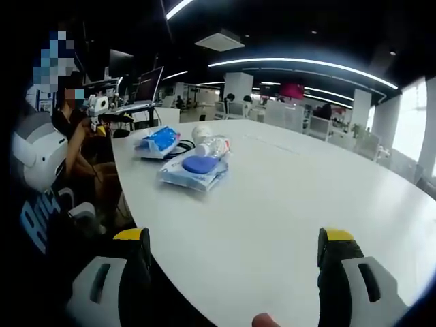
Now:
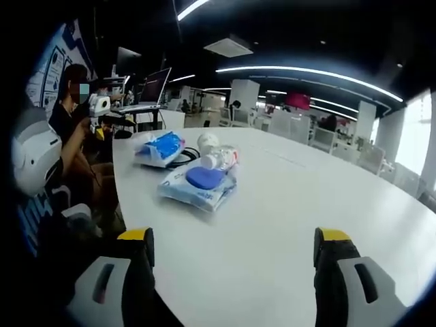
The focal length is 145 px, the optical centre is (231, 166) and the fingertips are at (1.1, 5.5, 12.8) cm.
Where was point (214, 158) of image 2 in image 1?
[207, 146]
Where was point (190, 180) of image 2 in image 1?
[186, 167]
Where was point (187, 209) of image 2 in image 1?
[183, 191]
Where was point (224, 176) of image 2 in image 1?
[217, 162]
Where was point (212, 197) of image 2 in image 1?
[205, 179]
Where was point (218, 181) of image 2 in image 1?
[211, 167]
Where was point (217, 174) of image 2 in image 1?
[211, 161]
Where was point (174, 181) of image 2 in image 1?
[172, 168]
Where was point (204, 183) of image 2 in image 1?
[199, 169]
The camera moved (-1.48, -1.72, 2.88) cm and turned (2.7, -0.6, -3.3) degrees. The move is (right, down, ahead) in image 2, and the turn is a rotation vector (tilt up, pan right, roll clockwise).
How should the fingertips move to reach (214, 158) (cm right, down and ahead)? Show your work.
In image 1: (207, 146)
Lens distortion: small
With the camera's turn undone = (207, 146) rotated by (-2.7, 0.6, 3.3) degrees = (210, 152)
Shift in y = 152 - 158 = -6 px, too small to triangulate
Estimated depth ~ 31.1 cm
Right of the camera = (x - centre x) * depth / focal length = (214 - 231) * 31.1 / 145 = -3.6 cm
Down from the camera = (y - centre y) * depth / focal length = (158 - 166) * 31.1 / 145 = -1.7 cm
Offset = (right, down, depth) - fingertips = (-3.6, -1.7, 31.1) - (1.1, 5.5, 12.8) = (-4.7, -7.2, 18.3) cm
Would closing now pinch that exact spot? no
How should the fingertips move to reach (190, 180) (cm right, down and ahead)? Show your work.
In image 1: (186, 167)
Lens distortion: small
With the camera's turn undone = (186, 167) rotated by (-2.7, 0.6, 3.3) degrees = (187, 171)
Shift in y = 171 - 180 = -9 px, too small to triangulate
Estimated depth ~ 26.8 cm
Right of the camera ~ -7.9 cm
Down from the camera ~ 2.8 cm
Offset = (right, down, depth) - fingertips = (-7.9, 2.8, 26.8) - (1.1, 5.5, 12.8) = (-9.0, -2.7, 14.0) cm
Would closing now pinch that exact spot? no
